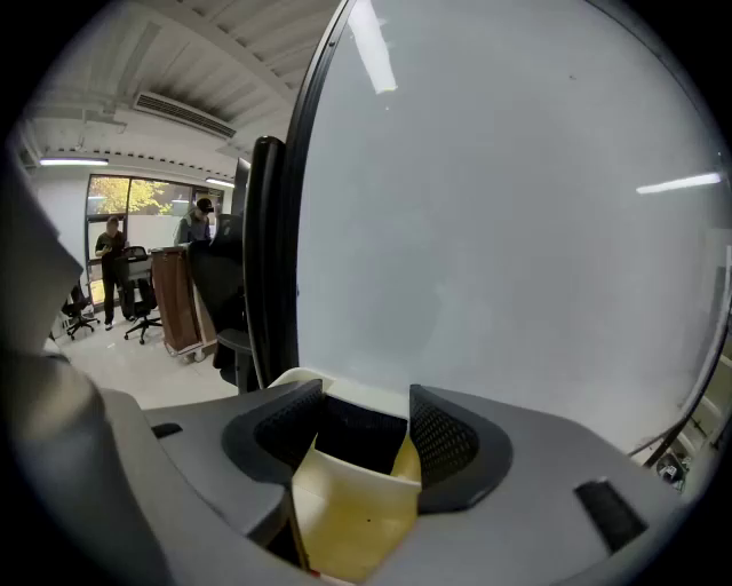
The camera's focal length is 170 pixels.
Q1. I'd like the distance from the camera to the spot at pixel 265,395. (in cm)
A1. 6.6 centimetres or so.

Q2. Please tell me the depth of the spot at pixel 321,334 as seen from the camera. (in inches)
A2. Estimated at 4.5 inches.

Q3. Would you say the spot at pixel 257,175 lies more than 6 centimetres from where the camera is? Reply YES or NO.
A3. YES

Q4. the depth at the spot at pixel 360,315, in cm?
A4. About 10.6 centimetres from the camera.

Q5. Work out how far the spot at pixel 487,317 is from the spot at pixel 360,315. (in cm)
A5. Just about 7.5 centimetres.

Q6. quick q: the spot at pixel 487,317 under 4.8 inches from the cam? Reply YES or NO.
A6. YES

